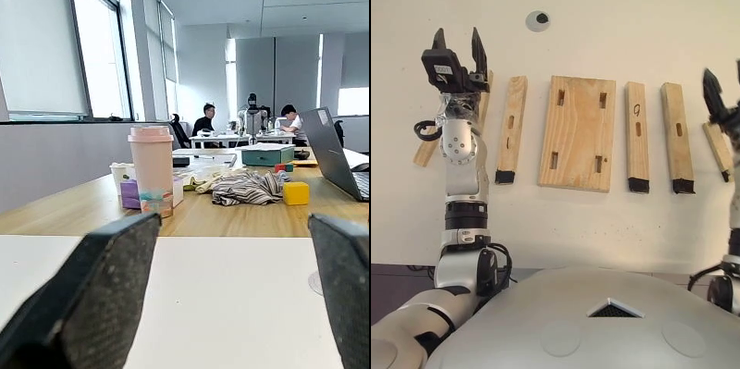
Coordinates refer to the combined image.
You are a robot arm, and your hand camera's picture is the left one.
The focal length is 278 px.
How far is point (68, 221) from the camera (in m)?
0.542
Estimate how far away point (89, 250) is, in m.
0.065
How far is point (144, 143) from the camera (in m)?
0.511
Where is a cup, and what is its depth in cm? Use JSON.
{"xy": [152, 169], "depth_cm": 52.4}
